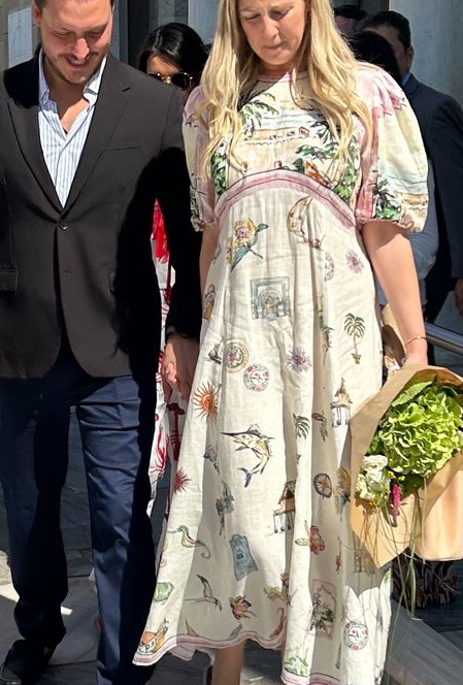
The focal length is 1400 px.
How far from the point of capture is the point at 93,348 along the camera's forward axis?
3417 mm

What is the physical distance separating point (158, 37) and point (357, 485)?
2131 mm

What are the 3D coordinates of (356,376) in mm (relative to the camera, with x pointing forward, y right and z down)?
(3162, 282, 75)

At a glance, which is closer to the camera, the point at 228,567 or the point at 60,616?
the point at 228,567

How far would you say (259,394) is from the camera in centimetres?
316

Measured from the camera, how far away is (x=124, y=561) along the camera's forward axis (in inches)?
135

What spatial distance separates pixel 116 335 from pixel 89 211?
31 cm

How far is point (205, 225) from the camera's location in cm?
331

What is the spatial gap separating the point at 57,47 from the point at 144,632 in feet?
4.62

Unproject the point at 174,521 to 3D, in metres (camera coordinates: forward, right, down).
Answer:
(3.30, -0.13, 0.42)

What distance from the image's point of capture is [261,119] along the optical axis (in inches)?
125

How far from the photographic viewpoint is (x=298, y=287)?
312cm

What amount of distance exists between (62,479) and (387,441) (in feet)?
3.61

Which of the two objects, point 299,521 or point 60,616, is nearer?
point 299,521

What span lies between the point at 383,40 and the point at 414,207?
201cm

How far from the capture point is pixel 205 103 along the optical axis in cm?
323

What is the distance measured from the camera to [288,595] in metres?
3.21

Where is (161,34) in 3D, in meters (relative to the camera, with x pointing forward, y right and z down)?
(4.65, -0.23, -1.03)

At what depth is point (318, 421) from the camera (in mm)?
3175

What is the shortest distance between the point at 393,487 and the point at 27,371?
3.28 feet
